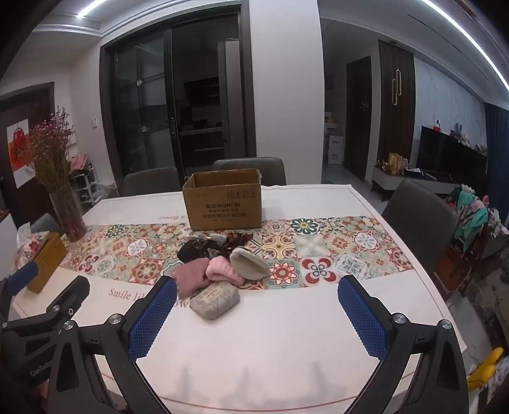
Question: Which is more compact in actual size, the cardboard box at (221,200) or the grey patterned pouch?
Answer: grey patterned pouch

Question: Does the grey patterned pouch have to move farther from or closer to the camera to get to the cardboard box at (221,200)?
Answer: farther

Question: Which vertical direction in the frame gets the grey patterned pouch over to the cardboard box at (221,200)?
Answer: up

